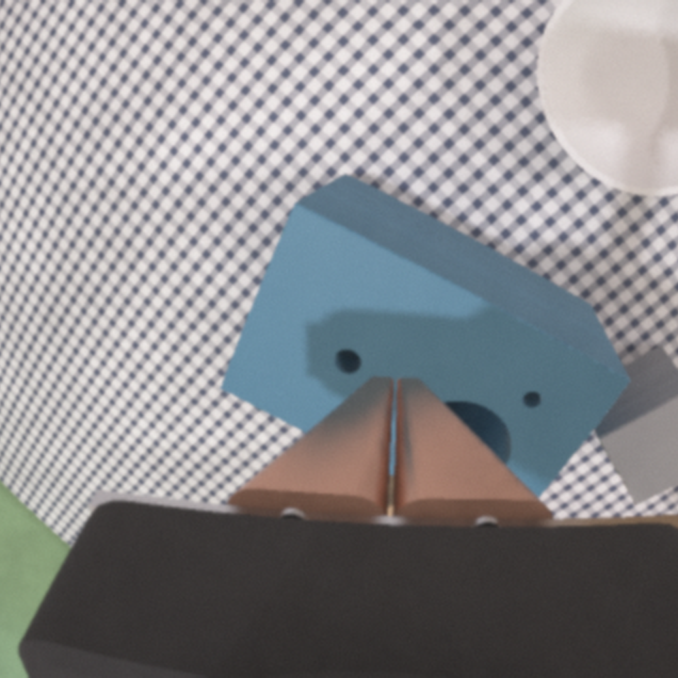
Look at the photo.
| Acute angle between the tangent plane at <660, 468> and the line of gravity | 90 deg |
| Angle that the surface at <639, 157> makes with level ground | 40 deg |
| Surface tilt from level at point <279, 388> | 0 deg |
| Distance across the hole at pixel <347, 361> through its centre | 0.010 m |
